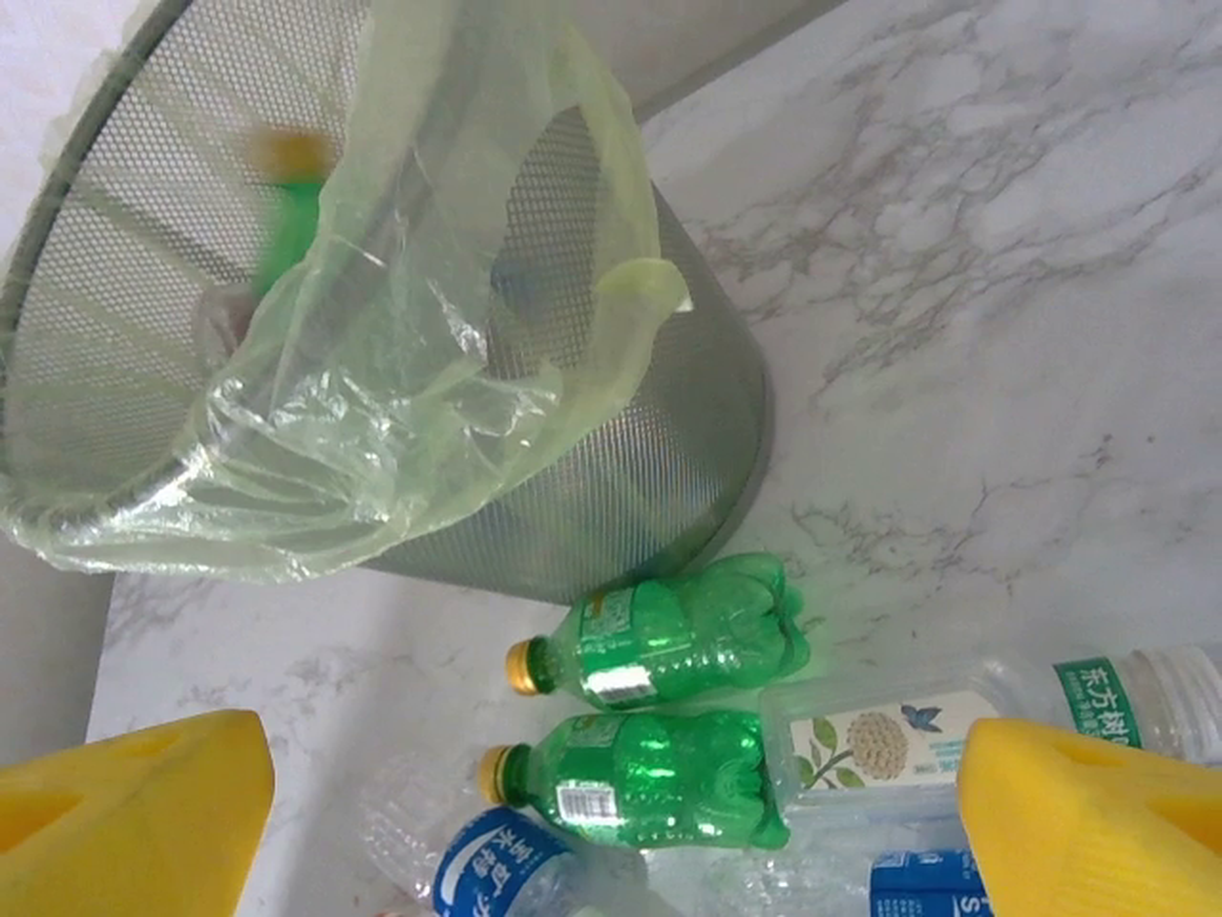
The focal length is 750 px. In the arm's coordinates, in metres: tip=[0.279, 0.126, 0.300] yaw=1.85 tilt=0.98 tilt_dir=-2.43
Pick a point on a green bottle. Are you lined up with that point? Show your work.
Green bottle: at (617, 778)
Where the gripper would land if lowered vertically: (977, 793)
Offset right in the image ≈ -0.140 m
Offset up in the image ≈ 0.006 m
Image right, in the arm's axes = (cos(yaw), sin(yaw)) = (cos(1.85), sin(1.85)) = (-0.276, 0.961)
Image up, in the arm's axes = (-sin(yaw), cos(yaw)) = (-0.961, -0.276)
Move = offset right * image right + offset up * image up = -0.140 * (-0.276, 0.961) + 0.006 * (-0.961, -0.276) = (0.033, -0.136) m
Goal = tip + move = (0.279, 0.126) + (0.033, -0.136) = (0.312, -0.010) m
Length of the move = sqrt(0.033^2 + (-0.136)^2) = 0.140 m
Lined up (within 0.02 m)? 0.140 >= 0.02, so no
